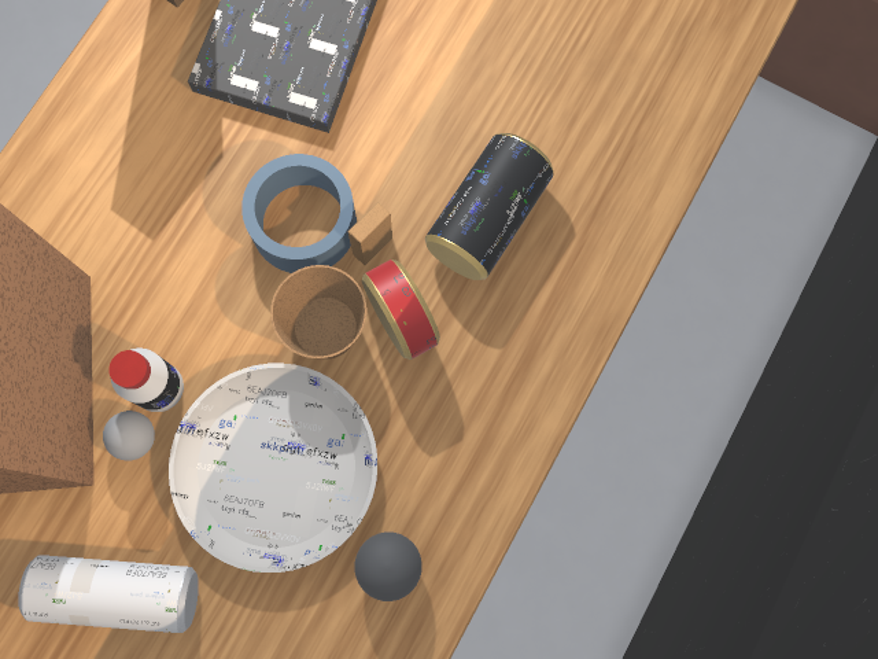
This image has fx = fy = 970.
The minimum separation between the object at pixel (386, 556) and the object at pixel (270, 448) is 1.3 cm.
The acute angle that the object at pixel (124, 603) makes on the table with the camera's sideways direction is 4 degrees.
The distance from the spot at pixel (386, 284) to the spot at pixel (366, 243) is 5.6 cm.
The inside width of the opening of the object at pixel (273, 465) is 17.0 cm.
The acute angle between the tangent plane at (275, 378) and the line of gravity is 44 degrees.
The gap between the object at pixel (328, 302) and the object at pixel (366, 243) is 2.8 cm.
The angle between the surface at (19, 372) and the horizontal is 90 degrees.
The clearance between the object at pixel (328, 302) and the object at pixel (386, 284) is 0.5 cm.
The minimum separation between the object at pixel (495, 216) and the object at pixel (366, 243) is 3.2 cm.
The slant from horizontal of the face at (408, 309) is 17 degrees.
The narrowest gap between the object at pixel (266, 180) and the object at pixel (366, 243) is 0.6 cm.
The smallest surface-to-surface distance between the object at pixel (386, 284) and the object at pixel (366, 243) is 1.9 cm.
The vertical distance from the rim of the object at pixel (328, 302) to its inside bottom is 6.2 cm.
